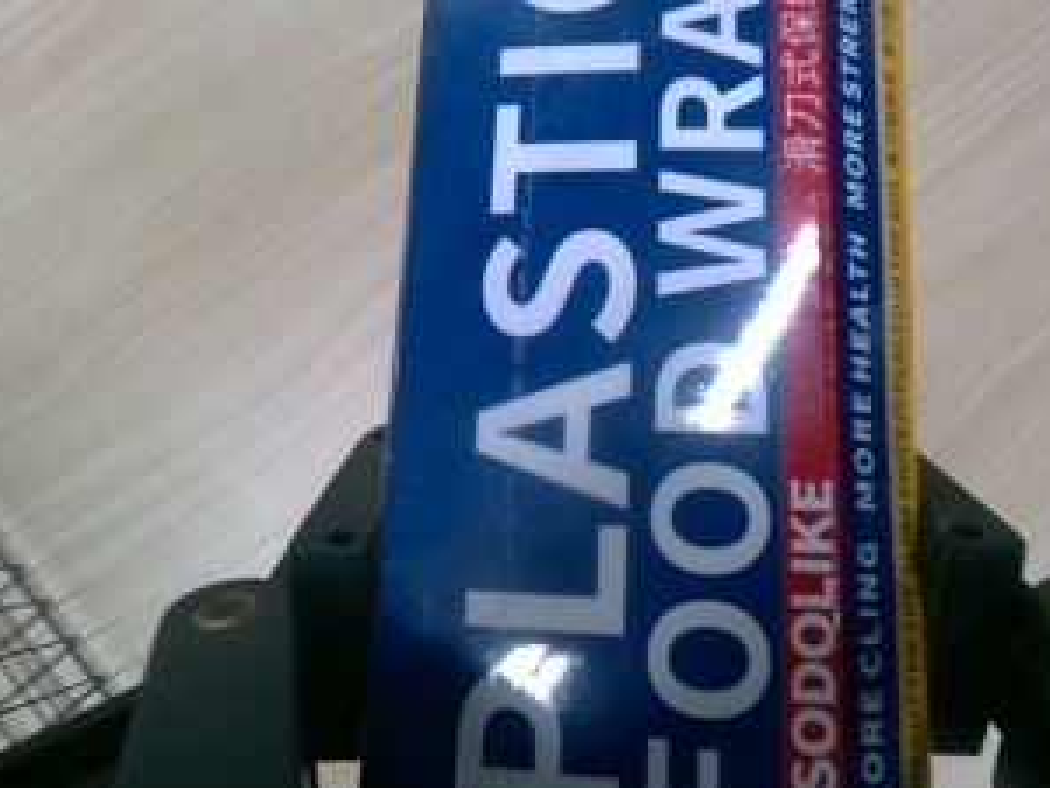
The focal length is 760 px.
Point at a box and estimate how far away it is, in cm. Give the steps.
Location: (649, 667)
Endpoints: (393, 420), (908, 420)
Apparent size = 908 - 393 = 515 px
Physical size ≈ 4.9 cm
Depth = focal length × physical size / apparent size = 760 × 4.9 / 515 = 7.2 cm
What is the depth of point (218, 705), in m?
0.058
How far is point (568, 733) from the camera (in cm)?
6.8
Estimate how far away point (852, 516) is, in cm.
7.0
